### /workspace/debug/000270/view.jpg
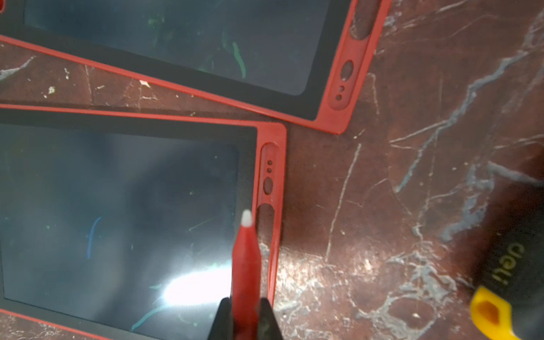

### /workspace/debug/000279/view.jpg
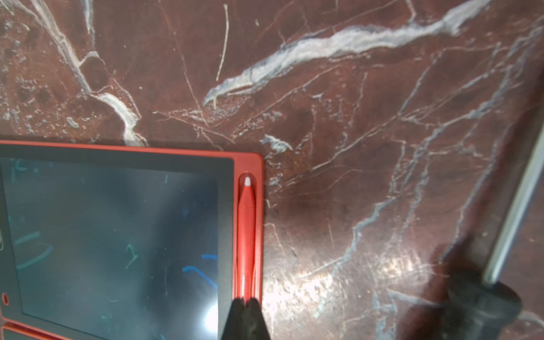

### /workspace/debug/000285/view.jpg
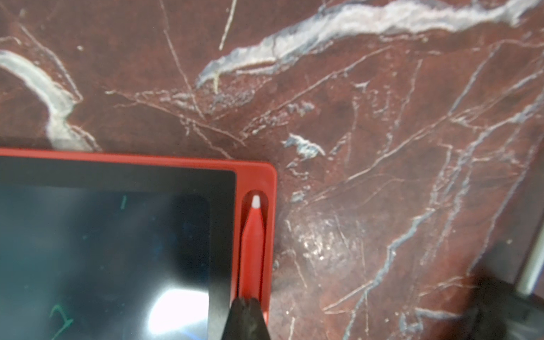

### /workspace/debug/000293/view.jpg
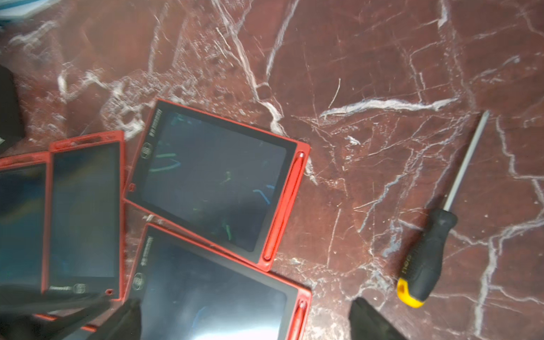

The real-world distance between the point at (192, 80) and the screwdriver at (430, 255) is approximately 0.33m.
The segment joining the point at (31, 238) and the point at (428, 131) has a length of 0.56m.
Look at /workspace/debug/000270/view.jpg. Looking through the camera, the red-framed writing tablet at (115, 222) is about 0.14m away.
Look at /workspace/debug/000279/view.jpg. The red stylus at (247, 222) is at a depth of 0.13m.
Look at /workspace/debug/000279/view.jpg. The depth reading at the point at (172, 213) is 0.14m.
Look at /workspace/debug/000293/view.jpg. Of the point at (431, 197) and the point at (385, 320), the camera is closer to the point at (385, 320).
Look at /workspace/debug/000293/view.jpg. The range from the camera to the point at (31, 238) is 0.33m.
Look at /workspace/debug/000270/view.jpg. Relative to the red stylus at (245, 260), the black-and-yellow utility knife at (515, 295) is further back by 0.03m.
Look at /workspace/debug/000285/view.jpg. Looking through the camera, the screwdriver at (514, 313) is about 0.10m away.
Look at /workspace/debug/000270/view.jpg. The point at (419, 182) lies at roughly 0.13m from the camera.
